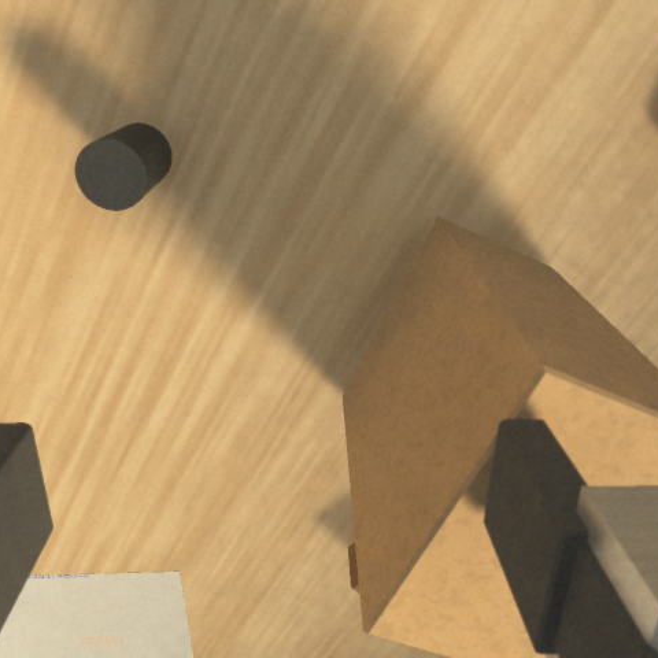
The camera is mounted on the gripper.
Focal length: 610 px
<question>What's the depth of the box near (444, 414) in this frame? I need it in m. No need to be exact. Just the number.</question>
<answer>0.13</answer>
<question>Along the approach vector, what's the offset from the TCP to the cap near (122, 166)? I need it in m. No need to be exact. Just the number.</question>
<answer>0.06</answer>
<question>What forward distance along the gripper's pointing direction separates the fingertips from the spot at (387, 337)? I need it in m. No need to be exact. Just the number.</question>
<answer>0.08</answer>
<question>aligned with the box near (444, 414) within 0.02 m?</question>
<answer>no</answer>
